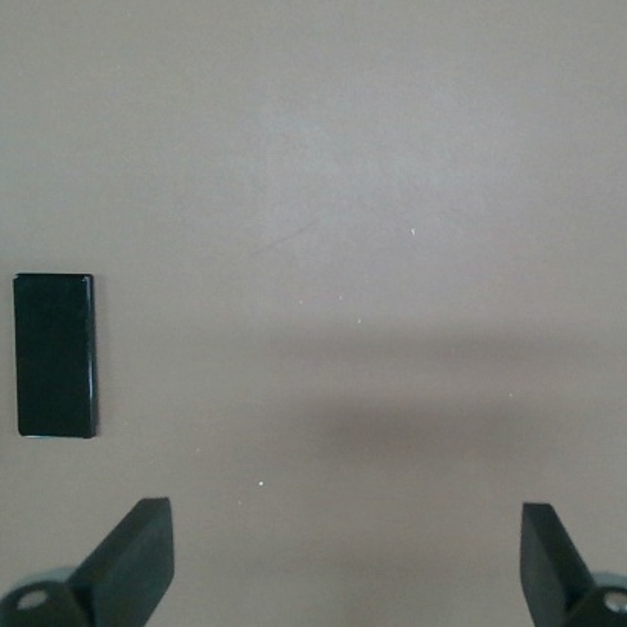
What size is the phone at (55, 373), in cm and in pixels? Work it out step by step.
Physical span ≈ 15.8 cm
Endpoints: (53, 273), (57, 437)
Apparent span = √((57 - 53)² + (437 - 273)²) = 164 px
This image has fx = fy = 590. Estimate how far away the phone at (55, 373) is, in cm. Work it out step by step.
Depth = focal length × physical span / apparent span = 590 × 15.8 / 164 = 56.8 cm
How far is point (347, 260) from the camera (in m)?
0.55
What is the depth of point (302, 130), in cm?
54.1
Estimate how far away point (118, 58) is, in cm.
53.5
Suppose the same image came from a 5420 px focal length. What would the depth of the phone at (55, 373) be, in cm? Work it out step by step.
Depth = focal length × physical span / apparent span = 5420 × 15.8 / 164 = 522.2 cm
